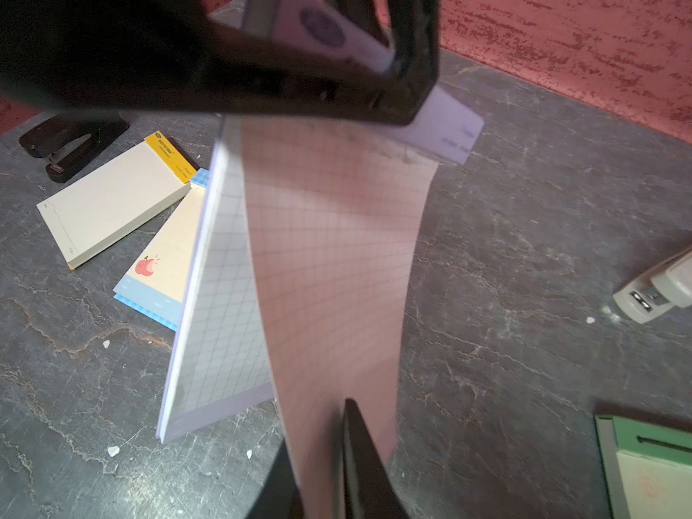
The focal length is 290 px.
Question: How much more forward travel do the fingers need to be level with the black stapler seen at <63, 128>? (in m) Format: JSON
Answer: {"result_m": 0.277}

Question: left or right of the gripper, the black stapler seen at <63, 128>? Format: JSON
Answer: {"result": "left"}

